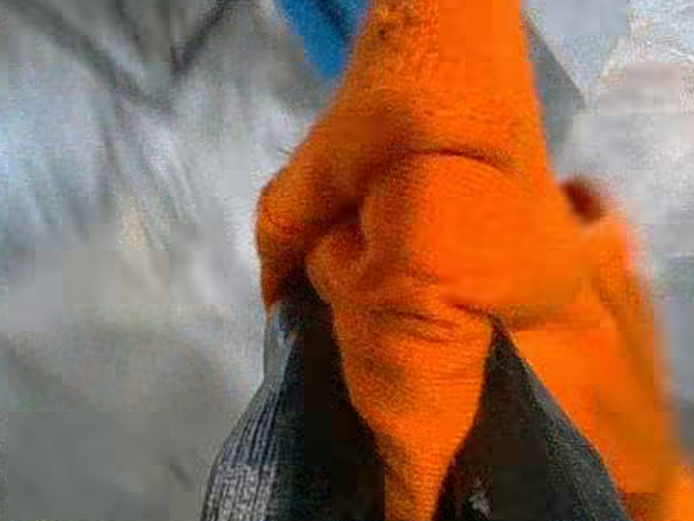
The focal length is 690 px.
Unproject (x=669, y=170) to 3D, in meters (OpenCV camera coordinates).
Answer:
(0.343, -0.095, 0.729)

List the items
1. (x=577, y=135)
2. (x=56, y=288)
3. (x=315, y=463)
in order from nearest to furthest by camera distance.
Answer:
1. (x=315, y=463)
2. (x=577, y=135)
3. (x=56, y=288)

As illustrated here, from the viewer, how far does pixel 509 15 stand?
70 millimetres

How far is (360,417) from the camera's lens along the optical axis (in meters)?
0.06

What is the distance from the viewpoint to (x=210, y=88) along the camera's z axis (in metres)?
0.94

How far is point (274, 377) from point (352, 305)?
10mm

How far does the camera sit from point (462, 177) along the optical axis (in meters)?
0.06

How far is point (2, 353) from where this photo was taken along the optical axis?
3.028 feet

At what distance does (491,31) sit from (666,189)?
2.411 feet

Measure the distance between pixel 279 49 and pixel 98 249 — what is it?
0.37 metres

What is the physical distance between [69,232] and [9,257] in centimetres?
10.6

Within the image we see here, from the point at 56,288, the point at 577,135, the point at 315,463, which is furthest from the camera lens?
the point at 56,288

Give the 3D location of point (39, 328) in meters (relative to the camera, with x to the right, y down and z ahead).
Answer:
(-0.418, 0.093, 0.915)

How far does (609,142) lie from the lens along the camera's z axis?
0.76 meters

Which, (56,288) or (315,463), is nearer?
(315,463)

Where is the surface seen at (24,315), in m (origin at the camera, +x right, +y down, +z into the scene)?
(-0.446, 0.076, 0.930)

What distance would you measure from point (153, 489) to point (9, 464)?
223 millimetres

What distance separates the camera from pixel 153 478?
80.5 centimetres

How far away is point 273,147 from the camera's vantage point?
881 millimetres

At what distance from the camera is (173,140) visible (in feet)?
3.07

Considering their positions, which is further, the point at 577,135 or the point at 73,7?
the point at 73,7

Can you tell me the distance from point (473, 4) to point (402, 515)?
49mm
